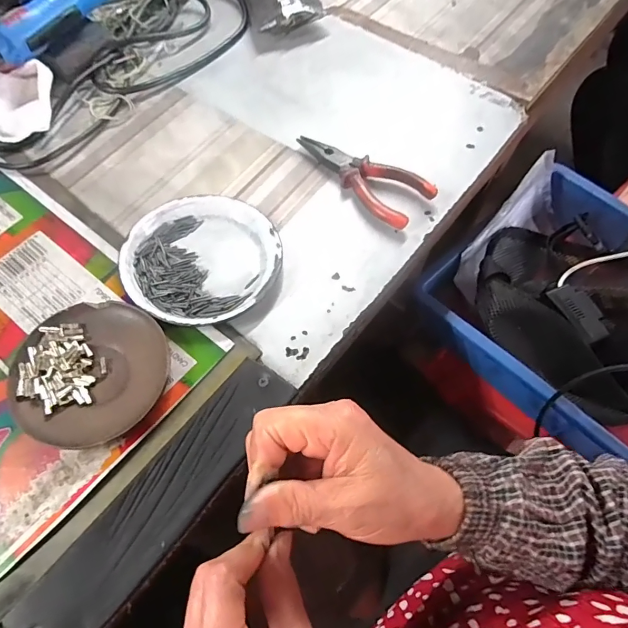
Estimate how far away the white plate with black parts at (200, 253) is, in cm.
36.7
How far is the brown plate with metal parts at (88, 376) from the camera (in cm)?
32.1
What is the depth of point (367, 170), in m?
0.400
